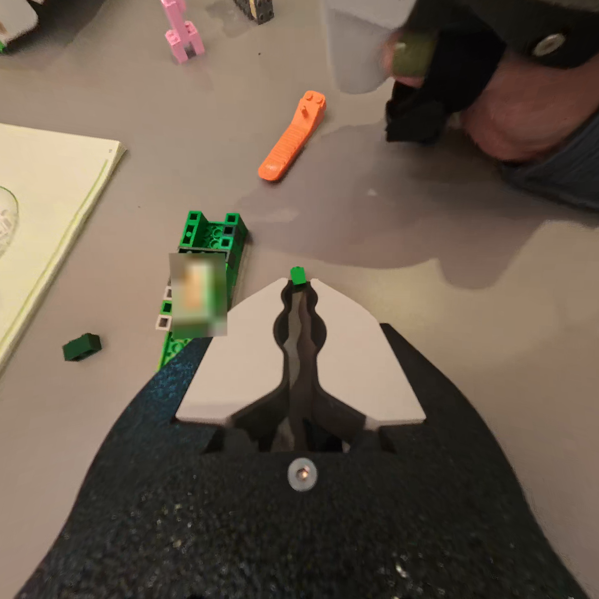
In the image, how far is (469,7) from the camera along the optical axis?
6.4 centimetres

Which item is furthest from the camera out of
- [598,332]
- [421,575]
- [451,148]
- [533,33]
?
[451,148]

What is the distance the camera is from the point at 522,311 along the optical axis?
132 millimetres

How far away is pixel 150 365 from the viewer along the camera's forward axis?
0.475ft

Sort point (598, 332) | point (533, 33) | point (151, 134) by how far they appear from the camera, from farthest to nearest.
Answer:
point (151, 134)
point (598, 332)
point (533, 33)

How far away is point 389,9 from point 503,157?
11.3cm

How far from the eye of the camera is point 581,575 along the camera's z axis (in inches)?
3.98

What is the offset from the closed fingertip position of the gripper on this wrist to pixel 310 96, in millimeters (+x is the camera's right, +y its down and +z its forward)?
(8, -129, 27)

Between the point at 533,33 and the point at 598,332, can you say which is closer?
the point at 533,33

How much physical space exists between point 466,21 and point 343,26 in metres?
0.036

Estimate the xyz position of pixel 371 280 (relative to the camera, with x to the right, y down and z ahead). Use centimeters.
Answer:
(4.2, -1.1, 14.5)

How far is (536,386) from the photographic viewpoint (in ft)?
0.399

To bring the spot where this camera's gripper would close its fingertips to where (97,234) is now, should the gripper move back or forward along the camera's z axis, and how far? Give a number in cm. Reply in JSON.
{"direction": "forward", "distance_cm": 3.0}

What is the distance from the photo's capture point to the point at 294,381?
134mm

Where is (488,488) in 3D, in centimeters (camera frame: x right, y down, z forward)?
(3.9, 3.9, 5.1)

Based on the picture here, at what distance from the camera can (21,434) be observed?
14.1cm

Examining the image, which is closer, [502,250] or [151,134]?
[502,250]

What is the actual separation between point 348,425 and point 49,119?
0.323m

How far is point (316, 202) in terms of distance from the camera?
163mm

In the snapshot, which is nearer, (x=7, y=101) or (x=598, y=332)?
(x=598, y=332)

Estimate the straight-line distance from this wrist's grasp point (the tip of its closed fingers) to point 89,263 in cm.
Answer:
14.4

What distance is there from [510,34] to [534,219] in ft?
0.379

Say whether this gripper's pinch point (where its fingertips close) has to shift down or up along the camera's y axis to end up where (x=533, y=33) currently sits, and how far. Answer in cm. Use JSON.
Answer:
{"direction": "up", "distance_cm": 6.0}

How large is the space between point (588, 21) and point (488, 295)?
105 mm

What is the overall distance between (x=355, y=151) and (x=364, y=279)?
9.2cm

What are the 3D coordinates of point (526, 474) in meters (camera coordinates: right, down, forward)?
(0.101, 0.078, 0.112)

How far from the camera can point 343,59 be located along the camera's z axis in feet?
0.303
